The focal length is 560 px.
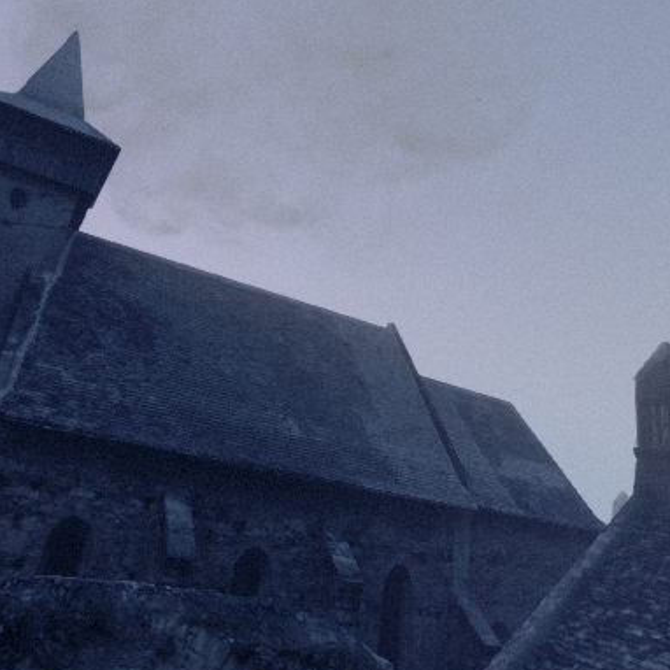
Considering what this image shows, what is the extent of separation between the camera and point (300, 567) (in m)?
14.2

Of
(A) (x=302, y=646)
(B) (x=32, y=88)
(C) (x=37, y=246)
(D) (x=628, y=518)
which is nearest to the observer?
(A) (x=302, y=646)

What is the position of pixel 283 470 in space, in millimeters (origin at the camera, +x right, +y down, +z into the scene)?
(-1344, 3276, 13768)

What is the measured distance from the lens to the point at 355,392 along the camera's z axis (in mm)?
18289

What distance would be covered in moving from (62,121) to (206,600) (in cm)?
1343

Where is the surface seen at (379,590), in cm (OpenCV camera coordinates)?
(102, 659, 1530)

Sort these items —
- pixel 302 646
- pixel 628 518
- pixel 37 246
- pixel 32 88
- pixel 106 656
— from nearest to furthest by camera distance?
pixel 106 656 → pixel 302 646 → pixel 37 246 → pixel 32 88 → pixel 628 518

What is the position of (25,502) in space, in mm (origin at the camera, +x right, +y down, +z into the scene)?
(-6428, 3476, 10979)

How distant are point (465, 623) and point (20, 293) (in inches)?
573

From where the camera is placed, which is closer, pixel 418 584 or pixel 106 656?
pixel 106 656

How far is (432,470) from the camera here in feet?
57.3

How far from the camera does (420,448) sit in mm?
17973

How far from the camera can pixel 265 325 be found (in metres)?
18.3

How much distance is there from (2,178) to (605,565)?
63.7 ft

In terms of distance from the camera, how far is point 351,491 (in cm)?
1539

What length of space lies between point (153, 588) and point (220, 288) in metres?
11.4

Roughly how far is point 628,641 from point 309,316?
12.1 m

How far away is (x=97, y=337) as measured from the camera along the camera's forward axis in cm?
1378

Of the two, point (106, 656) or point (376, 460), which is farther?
point (376, 460)

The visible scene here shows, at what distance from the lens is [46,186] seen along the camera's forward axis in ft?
48.0

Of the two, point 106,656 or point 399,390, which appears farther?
point 399,390

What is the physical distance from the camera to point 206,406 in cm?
1420

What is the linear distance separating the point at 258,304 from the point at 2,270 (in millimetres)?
8158
